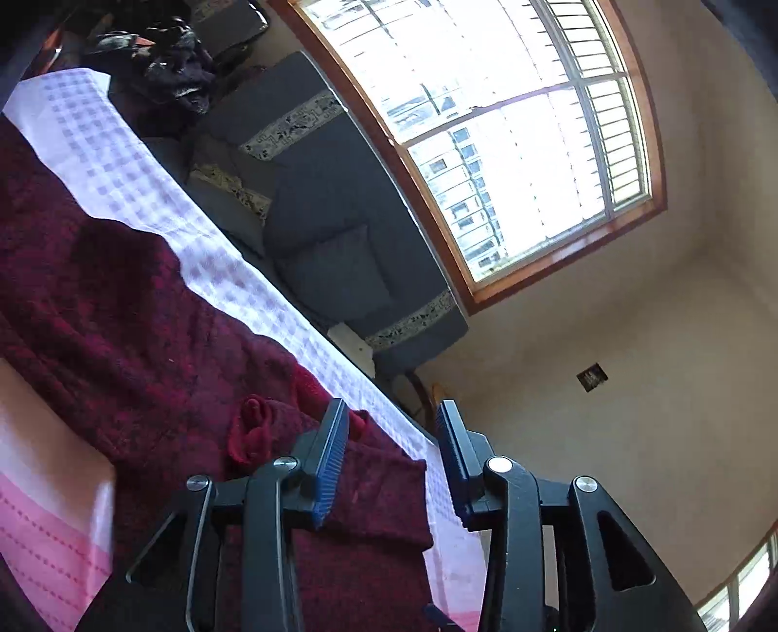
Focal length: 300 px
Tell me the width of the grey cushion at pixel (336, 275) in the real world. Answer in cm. Approx. 32.0 cm.
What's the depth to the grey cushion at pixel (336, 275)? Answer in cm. Approx. 107.0 cm.
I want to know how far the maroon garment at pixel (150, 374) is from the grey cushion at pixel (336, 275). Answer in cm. Approx. 94.3 cm.
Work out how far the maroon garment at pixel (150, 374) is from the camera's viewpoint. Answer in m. Approx. 0.154 m.
